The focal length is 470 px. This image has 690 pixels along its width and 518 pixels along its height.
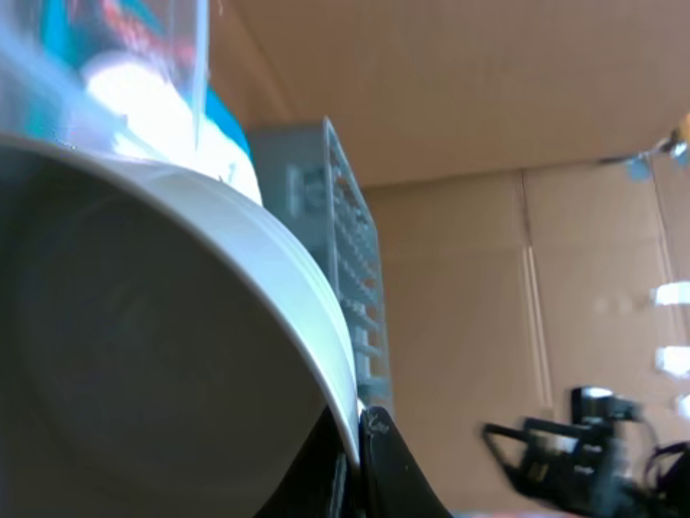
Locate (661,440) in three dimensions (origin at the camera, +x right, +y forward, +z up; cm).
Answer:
(67.2, 97.1, -38.5)

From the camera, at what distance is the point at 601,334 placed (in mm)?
1042

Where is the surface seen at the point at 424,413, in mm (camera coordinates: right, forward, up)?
(184, 1078, -355)

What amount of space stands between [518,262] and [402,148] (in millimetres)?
398

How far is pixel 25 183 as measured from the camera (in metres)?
0.106

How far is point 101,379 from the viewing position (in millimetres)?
132

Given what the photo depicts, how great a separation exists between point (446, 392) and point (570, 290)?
375mm

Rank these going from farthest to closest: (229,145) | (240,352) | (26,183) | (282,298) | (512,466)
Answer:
(512,466), (229,145), (240,352), (26,183), (282,298)

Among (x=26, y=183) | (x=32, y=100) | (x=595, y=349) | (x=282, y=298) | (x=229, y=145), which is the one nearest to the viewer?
(x=282, y=298)

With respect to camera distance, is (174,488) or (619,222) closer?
(174,488)

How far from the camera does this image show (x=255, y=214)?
0.108 meters

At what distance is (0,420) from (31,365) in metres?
0.015

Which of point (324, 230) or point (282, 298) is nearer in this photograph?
point (282, 298)

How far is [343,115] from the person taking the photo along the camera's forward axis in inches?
33.75

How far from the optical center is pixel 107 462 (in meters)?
0.135

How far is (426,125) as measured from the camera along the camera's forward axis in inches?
35.88

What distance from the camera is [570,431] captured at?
426mm

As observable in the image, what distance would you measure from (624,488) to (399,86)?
63.5cm

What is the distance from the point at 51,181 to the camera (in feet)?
0.351

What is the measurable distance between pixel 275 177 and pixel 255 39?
0.225 m

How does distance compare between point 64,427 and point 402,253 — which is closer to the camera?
point 64,427

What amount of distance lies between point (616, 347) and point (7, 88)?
114.6 cm

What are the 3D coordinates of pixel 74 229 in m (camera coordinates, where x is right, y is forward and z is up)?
(-0.068, 0.118, 0.007)
